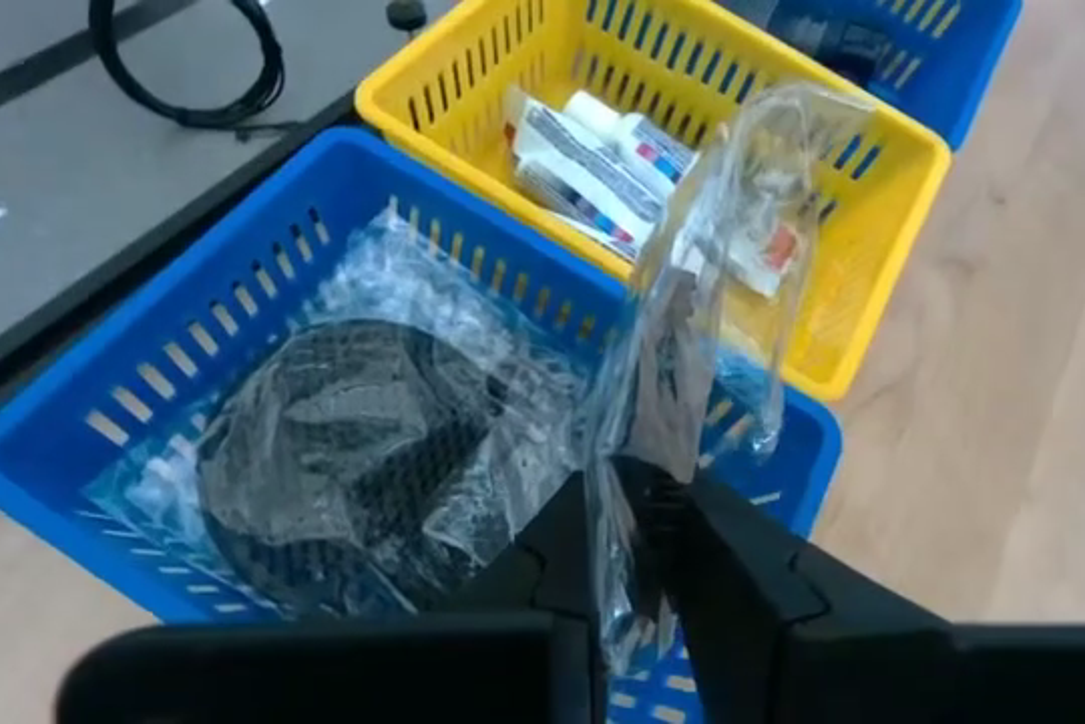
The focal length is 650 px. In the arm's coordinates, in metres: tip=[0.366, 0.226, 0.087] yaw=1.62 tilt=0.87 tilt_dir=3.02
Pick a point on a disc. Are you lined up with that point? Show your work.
Disc: pixel (660, 352)
Going straight down, the gripper lands at: (636, 484)
Error right in the image ≈ -0.004 m
Error up in the image ≈ 0.010 m
Image right, in the arm's axes = (cos(yaw), sin(yaw)) = (cos(1.62), sin(1.62)) = (-0.049, 0.999)
Image up, in the arm's axes = (-sin(yaw), cos(yaw)) = (-0.999, -0.049)
Move = error right × image right + error up × image up = -0.004 × (-0.049, 0.999) + 0.010 × (-0.999, -0.049) = (-0.010, -0.004) m
New position = tip + move = (0.366, 0.226) + (-0.010, -0.004) = (0.356, 0.222) m
Distance to move = √((-0.010)² + (-0.004)²) = 0.011 m
Lined up (within 0.02 m)? 0.011 < 0.02, so yes
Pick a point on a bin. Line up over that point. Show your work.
Bin: pixel (167, 383)
Going straight down, the gripper lands at: (636, 484)
Error right in the image ≈ -0.100 m
Error up in the image ≈ 0.038 m
Image right, in the arm's axes = (cos(yaw), sin(yaw)) = (cos(1.62), sin(1.62)) = (-0.049, 0.999)
Image up, in the arm's axes = (-sin(yaw), cos(yaw)) = (-0.999, -0.049)
Move = error right × image right + error up × image up = -0.100 × (-0.049, 0.999) + 0.038 × (-0.999, -0.049) = (-0.033, -0.102) m
New position = tip + move = (0.366, 0.226) + (-0.033, -0.102) = (0.333, 0.124) m
Distance to move = √((-0.033)² + (-0.102)²) = 0.107 m
Lined up before moving (within 0.02 m)? 0.107 ≥ 0.02, so no
